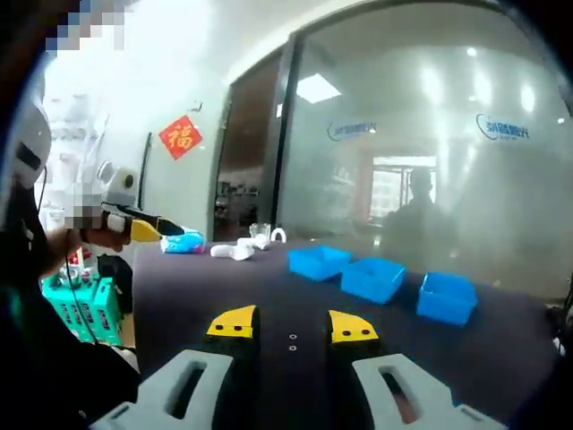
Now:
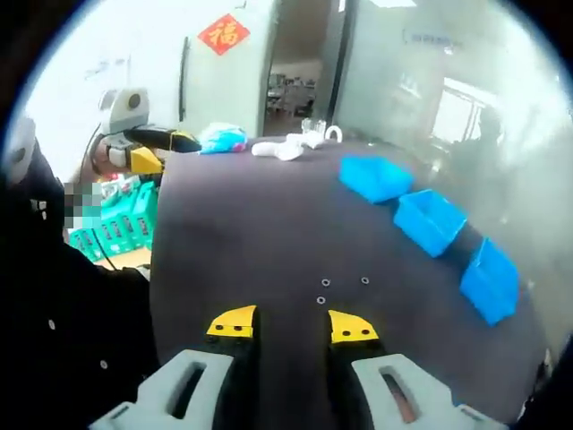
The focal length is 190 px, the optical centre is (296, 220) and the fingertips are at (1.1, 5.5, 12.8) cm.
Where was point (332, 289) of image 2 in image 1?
[300, 340]
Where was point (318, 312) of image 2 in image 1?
[292, 355]
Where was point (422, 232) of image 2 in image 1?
[368, 288]
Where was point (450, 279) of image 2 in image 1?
[404, 311]
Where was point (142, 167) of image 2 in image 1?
[143, 236]
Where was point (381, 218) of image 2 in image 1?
[330, 289]
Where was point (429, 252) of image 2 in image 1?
[378, 301]
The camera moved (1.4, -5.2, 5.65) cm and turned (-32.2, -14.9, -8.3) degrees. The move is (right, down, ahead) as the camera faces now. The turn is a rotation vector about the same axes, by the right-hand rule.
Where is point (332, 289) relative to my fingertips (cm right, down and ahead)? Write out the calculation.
Match in image 1: (300, 340)
Lens distortion: too large to triangulate
Depth by eye ≈ 20.1 cm
Right of the camera ≈ 4.0 cm
Down from the camera ≈ 7.8 cm
Offset = (right, down, depth) - fingertips = (4.0, 7.8, 20.1) - (1.1, 5.5, 12.8) = (2.9, 2.3, 7.3) cm
If I closed now, would that point be between the fingertips? no
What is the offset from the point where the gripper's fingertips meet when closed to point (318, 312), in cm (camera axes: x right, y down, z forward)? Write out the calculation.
Match in image 1: (292, 355)
Lens distortion: too large to triangulate
Depth by eye ≈ 17.8 cm
Right of the camera ≈ 2.2 cm
Down from the camera ≈ 9.4 cm
Offset = (right, down, depth) - fingertips = (2.2, 9.4, 17.8) - (1.1, 5.5, 12.8) = (1.1, 3.9, 5.0) cm
If I closed now, would that point be between the fingertips? no
